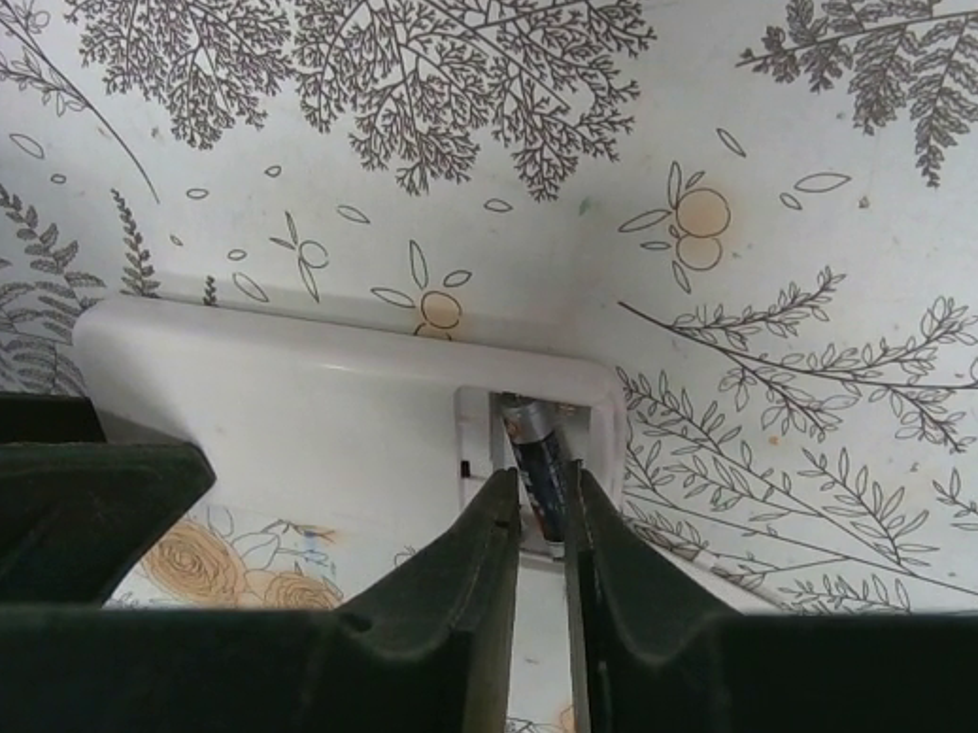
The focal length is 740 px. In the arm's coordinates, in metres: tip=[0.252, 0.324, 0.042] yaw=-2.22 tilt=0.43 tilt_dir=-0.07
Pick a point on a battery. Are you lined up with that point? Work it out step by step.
Battery: at (535, 435)
Spot straight below the gripper: (557, 448)
Offset right in the picture ≈ -0.005 m
Offset up in the picture ≈ 0.003 m
Picture right, in the arm's axes = (cos(yaw), sin(yaw)) = (cos(-2.22), sin(-2.22)) = (-0.605, -0.797)
Picture up, in the arm's axes = (-sin(yaw), cos(yaw)) = (0.797, -0.605)
Move = offset right × picture right + offset up × picture up = -0.005 × (-0.605, -0.797) + 0.003 × (0.797, -0.605) = (0.005, 0.002) m
Target = tip + move = (0.252, 0.324) + (0.005, 0.002) = (0.257, 0.326) m
Distance to move = √(0.005² + 0.002²) = 0.005 m
Lined up (within 0.02 m)? 0.005 < 0.02, so yes
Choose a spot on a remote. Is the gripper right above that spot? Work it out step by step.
Remote: at (304, 410)
Spot straight below the gripper: (557, 448)
Offset right in the picture ≈ -0.058 m
Offset up in the picture ≈ 0.004 m
Picture right, in the arm's axes = (cos(yaw), sin(yaw)) = (cos(-2.22), sin(-2.22)) = (-0.605, -0.797)
Picture up, in the arm's axes = (-sin(yaw), cos(yaw)) = (0.797, -0.605)
Move = offset right × picture right + offset up × picture up = -0.058 × (-0.605, -0.797) + 0.004 × (0.797, -0.605) = (0.038, 0.044) m
Target = tip + move = (0.252, 0.324) + (0.038, 0.044) = (0.290, 0.368) m
Distance to move = √(0.038² + 0.044²) = 0.058 m
Lined up (within 0.02 m)? 0.058 ≥ 0.02, so no
